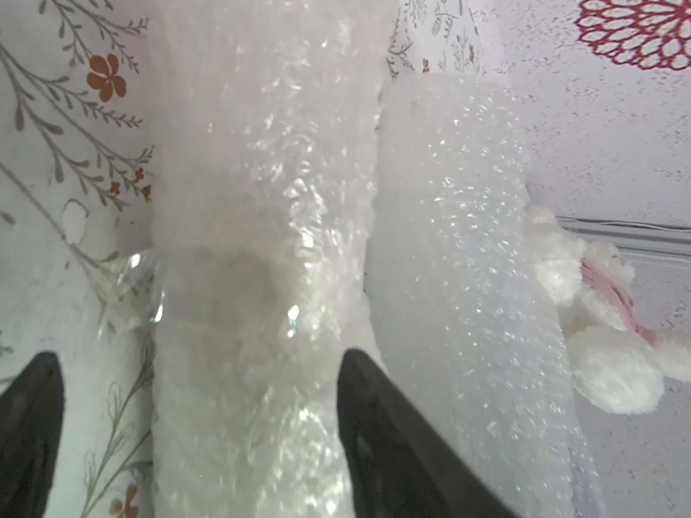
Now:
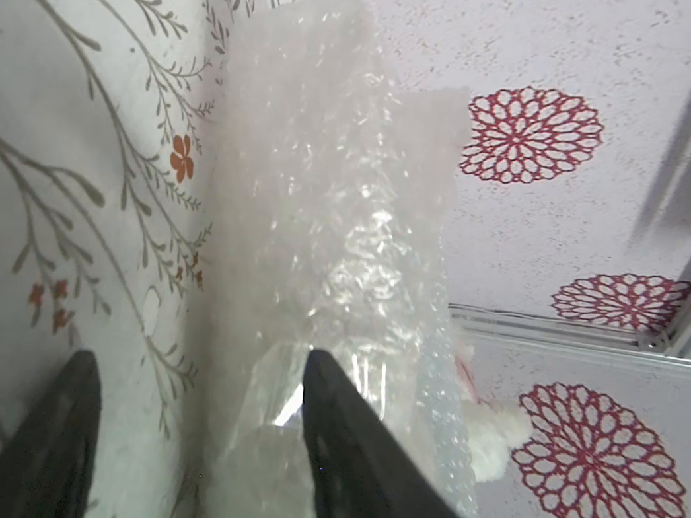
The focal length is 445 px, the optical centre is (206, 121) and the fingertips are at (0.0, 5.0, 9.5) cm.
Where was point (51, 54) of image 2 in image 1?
out of view
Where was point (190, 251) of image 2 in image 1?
[130, 167]
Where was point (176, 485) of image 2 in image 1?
[130, 375]
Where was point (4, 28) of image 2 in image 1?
out of view
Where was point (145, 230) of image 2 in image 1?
[55, 149]
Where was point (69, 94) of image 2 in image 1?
out of view
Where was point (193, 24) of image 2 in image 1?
out of view
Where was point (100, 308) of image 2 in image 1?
out of view
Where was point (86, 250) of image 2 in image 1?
out of view
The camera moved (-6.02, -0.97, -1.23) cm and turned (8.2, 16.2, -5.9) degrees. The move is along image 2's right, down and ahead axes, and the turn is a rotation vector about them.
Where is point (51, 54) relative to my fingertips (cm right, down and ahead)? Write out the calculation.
Same point in image 1: out of view, so can't triangulate
Depth ≈ 9.2 cm
Right of the camera = (x − centre x) × depth / focal length = (51 − 206) × 9.2 / 445 = -3.2 cm
Down from the camera = (y − centre y) × depth / focal length = (54 − 121) × 9.2 / 445 = -1.4 cm
Offset = (right, down, depth) − fingertips = (-3.2, -1.4, 9.2) − (0.0, 5.0, 9.5) = (-3.2, -6.4, -0.3) cm
Would closing now pinch that exact spot? no
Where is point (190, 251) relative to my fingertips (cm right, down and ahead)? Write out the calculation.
Same point in image 1: (130, 167)
Lens distortion: small
Corrected for the turn = (130, 167) rotated by (-8.2, -16.2, 5.9) degrees = (-23, 225)
Parallax in x = -23 − 190 = -213 px
Pixels from centre = -23 − 206 = -229 px
Depth = (focal length × move right − pixels from centre × move ahead) / parallax = (445 × (-6.02) − (-229) × (-1.23)) / (-213) = (-2678.9 − 281.67) / (-213) = -2960.57 / (-213) = 13.9 cm
Right of the camera ≈ -0.5 cm
Down from the camera ≈ 3.8 cm
Offset = (right, down, depth) − fingertips = (-0.5, 3.8, 13.9) − (0.0, 5.0, 9.5) = (-0.5, -1.2, 4.4) cm
Would closing now pinch that exact spot? no
